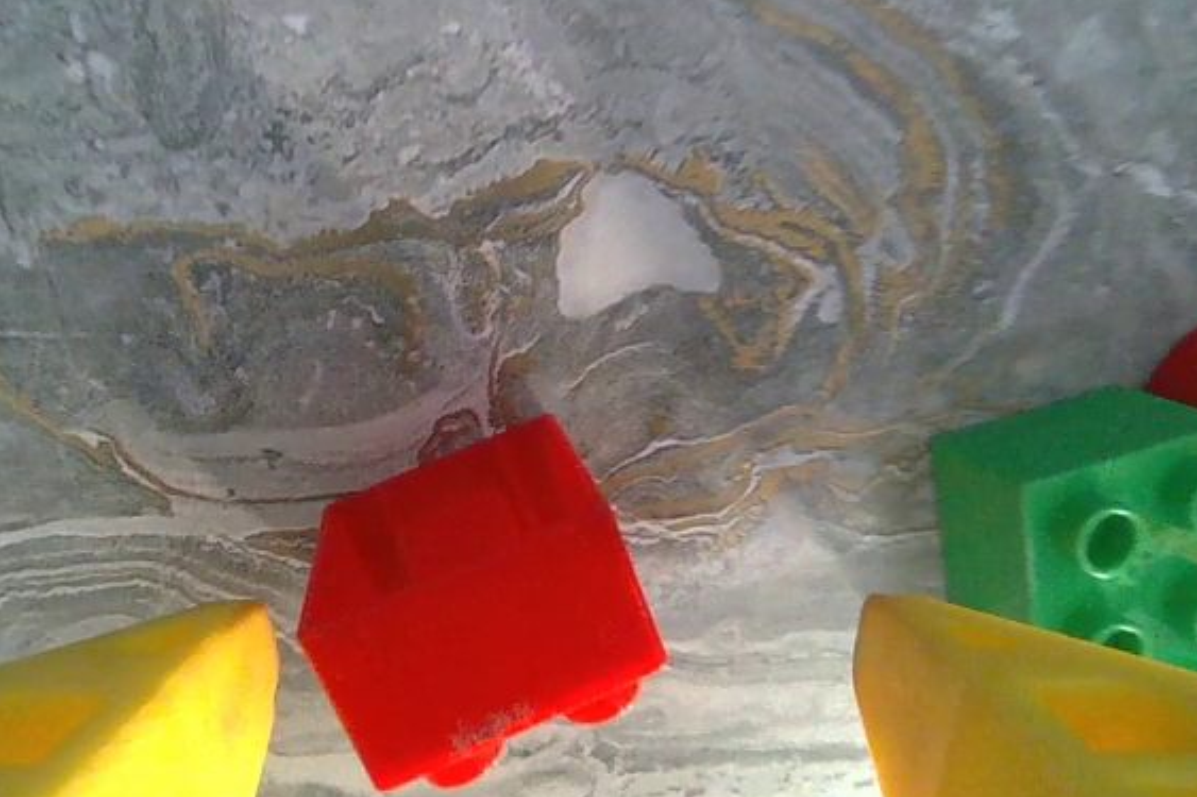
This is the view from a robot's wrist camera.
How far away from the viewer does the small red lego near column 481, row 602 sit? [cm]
It's 8.0 cm away.

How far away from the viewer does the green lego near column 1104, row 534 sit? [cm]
It's 10.4 cm away.

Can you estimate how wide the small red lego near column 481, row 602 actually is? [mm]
roughly 32 mm

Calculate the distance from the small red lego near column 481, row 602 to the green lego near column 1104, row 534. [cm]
Best guess: 8.0 cm.

